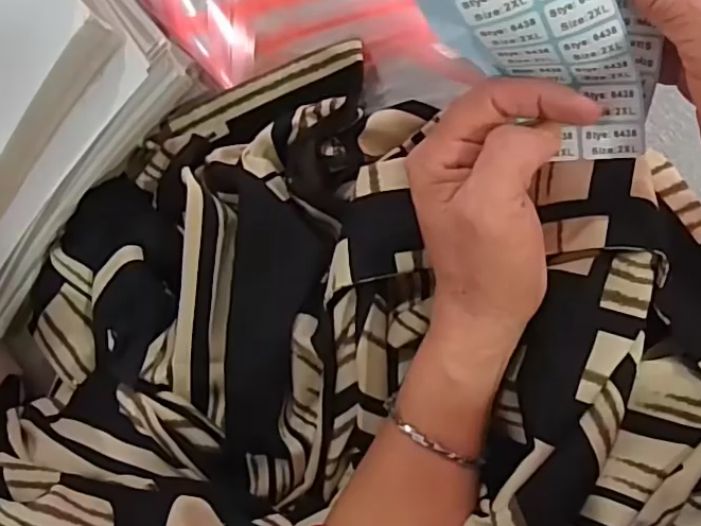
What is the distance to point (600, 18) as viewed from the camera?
218 mm

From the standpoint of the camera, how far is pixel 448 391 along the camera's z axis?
0.909ft

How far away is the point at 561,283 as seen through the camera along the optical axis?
0.292 m

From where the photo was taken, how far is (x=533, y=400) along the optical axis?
11.18 inches

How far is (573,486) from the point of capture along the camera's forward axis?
0.890 ft

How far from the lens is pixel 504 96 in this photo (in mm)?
253

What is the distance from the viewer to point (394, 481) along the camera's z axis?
288 mm

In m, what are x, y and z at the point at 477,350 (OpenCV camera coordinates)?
(0.054, 0.037, 0.272)

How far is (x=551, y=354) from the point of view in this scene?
28.3cm

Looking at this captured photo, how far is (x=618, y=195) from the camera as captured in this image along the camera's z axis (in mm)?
286
